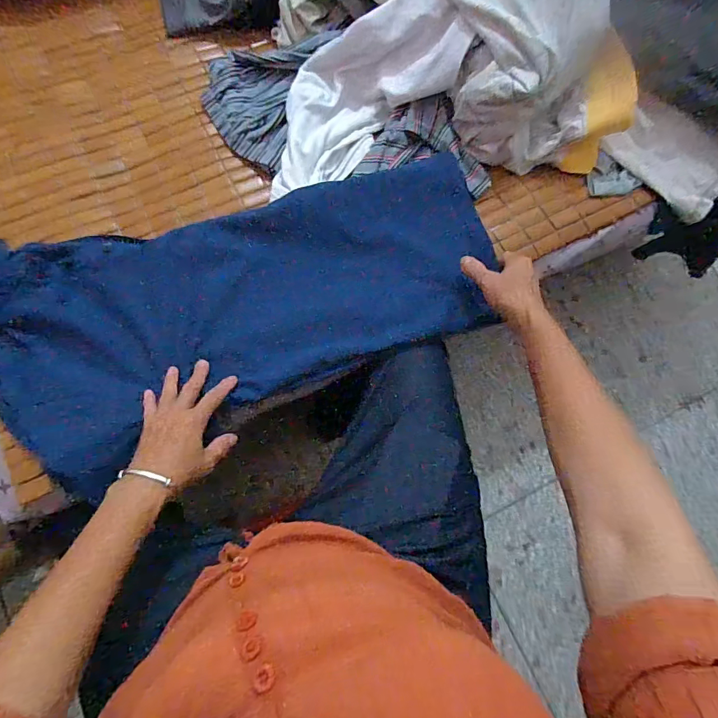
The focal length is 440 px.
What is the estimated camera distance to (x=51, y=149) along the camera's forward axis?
543 millimetres

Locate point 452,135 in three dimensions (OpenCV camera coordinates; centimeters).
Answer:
(12.8, -31.4, 59.4)

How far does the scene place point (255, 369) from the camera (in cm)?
52.6

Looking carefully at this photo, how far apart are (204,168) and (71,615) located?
1.700ft

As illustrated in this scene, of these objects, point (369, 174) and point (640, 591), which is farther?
point (369, 174)

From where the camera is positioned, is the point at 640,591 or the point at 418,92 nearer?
the point at 640,591

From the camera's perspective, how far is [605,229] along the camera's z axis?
0.617 m

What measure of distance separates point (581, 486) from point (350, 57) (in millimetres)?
583

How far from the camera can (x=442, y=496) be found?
498 mm

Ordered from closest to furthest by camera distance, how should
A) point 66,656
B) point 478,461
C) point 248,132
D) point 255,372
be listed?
point 66,656
point 255,372
point 248,132
point 478,461

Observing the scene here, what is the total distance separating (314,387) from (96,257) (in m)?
0.306

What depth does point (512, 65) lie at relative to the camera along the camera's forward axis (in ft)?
1.682

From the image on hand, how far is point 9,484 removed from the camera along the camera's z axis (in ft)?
1.610

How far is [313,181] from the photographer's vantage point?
58.1 cm

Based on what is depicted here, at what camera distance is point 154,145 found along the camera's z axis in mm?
568

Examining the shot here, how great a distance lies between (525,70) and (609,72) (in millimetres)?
141

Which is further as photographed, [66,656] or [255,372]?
[255,372]

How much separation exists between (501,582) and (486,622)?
536mm

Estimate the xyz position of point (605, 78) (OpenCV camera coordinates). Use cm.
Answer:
(32.3, -37.3, 56.7)

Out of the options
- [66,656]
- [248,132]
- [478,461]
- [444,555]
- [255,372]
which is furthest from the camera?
[478,461]

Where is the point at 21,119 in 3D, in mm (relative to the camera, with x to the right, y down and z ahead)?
(-458, -325, 541)

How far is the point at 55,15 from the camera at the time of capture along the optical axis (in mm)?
562

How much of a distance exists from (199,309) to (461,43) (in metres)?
0.464
